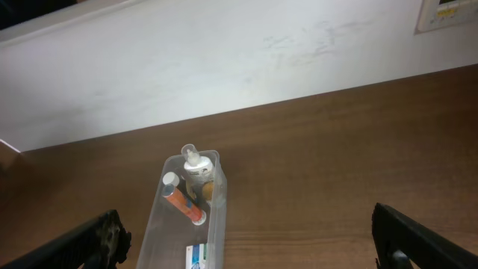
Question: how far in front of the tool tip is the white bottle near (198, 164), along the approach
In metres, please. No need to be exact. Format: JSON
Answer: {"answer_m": 0.38}

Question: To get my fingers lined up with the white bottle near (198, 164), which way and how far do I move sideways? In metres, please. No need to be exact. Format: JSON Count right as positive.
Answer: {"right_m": -0.09}

